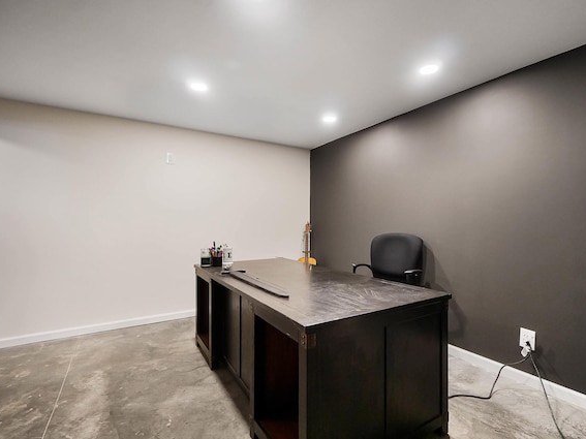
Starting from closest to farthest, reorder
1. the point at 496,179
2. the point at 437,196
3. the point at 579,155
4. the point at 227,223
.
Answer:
the point at 579,155, the point at 496,179, the point at 437,196, the point at 227,223

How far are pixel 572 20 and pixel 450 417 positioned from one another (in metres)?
2.49

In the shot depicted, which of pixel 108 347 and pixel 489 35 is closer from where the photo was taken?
pixel 489 35

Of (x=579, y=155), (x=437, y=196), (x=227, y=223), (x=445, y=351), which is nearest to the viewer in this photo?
(x=445, y=351)

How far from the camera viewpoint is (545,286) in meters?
1.95

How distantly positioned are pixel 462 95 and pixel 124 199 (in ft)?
12.4

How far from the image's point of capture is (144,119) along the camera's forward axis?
3455 millimetres

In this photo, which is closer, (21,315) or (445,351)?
(445,351)

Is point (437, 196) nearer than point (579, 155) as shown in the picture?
No

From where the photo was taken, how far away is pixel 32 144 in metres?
3.03

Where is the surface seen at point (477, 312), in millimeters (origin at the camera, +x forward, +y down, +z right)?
(2350, 804, 1607)

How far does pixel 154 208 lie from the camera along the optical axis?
11.8 feet

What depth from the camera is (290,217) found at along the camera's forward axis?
14.9ft

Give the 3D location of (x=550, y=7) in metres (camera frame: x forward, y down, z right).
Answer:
(1.48, -1.18, 1.43)

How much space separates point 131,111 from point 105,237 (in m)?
1.45

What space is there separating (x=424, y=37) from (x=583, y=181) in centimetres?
143

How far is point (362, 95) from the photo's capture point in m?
2.68

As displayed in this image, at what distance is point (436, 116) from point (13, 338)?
4.72m

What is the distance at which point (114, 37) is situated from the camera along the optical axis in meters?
1.94

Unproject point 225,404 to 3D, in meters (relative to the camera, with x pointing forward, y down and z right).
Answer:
(1.88, 1.22, -0.44)

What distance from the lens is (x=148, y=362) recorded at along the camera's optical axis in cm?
249

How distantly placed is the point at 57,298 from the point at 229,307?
226 centimetres

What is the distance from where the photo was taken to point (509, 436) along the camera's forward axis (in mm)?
1512
